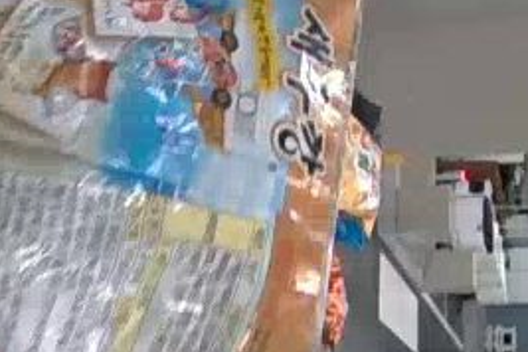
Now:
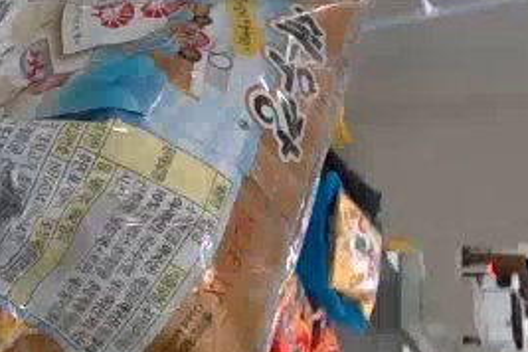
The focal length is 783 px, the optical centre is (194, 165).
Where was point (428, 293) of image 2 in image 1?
[403, 202]
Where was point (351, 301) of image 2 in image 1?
[353, 220]
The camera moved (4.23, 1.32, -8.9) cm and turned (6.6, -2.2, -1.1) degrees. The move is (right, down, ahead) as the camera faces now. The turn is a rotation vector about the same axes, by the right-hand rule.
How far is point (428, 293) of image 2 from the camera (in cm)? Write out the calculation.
Match in image 1: (403, 202)
Lens distortion: small
Corrected for the turn = (403, 202) rotated by (-6.6, 2.2, 1.1) degrees = (437, 299)
Disparity in x = 437 - 428 = 9 px, too small to triangulate
Depth: about 614.4 cm
